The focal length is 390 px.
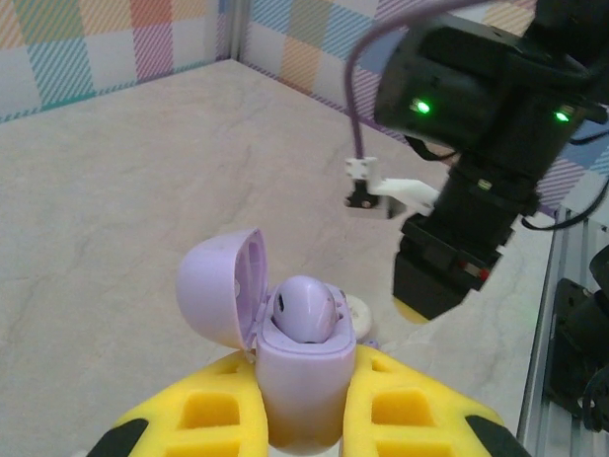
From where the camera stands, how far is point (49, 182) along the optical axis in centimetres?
45.4

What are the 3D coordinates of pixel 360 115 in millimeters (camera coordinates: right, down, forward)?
(116, -233, 804)

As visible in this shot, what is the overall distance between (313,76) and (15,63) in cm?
51.8

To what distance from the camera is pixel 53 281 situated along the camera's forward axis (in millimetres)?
361

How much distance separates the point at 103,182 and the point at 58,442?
0.300 metres

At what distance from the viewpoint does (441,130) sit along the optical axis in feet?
0.750

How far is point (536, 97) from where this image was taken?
0.225 metres

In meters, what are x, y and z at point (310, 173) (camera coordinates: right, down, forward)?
(0.009, -0.083, 0.584)

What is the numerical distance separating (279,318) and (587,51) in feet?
0.743

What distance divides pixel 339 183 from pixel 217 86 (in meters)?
0.330

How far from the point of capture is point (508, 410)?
0.367m

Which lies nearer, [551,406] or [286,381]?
[286,381]

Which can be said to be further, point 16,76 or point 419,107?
point 16,76

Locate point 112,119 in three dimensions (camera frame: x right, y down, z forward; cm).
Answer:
(-28.9, -16.3, 57.6)

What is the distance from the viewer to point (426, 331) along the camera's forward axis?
0.414m

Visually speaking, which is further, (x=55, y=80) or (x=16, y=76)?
(x=55, y=80)

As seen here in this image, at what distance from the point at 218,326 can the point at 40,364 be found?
0.318 m

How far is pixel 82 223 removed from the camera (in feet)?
1.372

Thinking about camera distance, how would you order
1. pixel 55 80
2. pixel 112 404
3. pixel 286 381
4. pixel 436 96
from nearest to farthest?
pixel 286 381 → pixel 436 96 → pixel 112 404 → pixel 55 80

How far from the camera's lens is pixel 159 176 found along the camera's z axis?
50.4 centimetres

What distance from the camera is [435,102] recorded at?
21.8cm

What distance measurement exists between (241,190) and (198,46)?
446mm

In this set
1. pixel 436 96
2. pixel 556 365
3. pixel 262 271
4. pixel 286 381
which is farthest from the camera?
pixel 556 365
